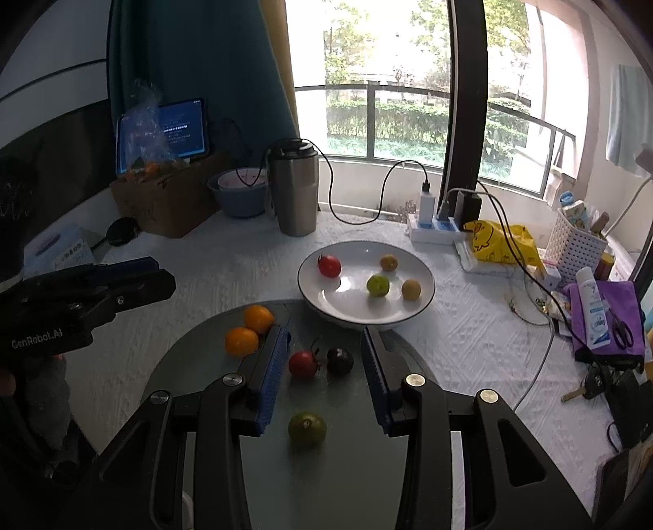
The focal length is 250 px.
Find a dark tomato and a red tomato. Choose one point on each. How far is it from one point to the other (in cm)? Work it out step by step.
Dark tomato: pixel (339, 360), depth: about 22.4 cm
Red tomato: pixel (302, 364), depth: about 22.1 cm
Offset across the image: about 3.5 cm
Depth offset = 22.4 - 22.1 = 0.3 cm
Distance = sqrt(offset across the image^2 + depth offset^2) = sqrt(3.5^2 + 0.3^2) = 3.5 cm
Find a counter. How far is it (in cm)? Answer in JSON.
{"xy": [229, 264], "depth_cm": 39.4}
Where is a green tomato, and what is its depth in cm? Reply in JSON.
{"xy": [306, 427], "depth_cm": 16.6}
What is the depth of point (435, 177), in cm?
163.1
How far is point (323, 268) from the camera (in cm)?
34.3
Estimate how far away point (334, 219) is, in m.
0.518
